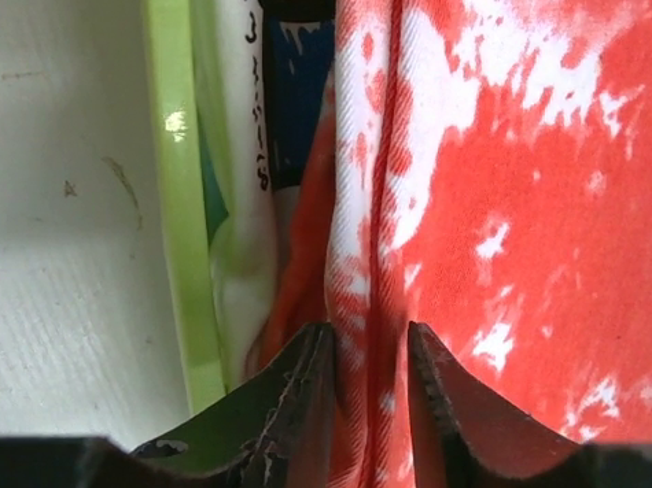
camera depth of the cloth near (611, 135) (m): 0.176
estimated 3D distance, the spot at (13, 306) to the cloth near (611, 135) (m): 0.193
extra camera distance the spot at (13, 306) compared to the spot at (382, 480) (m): 0.045
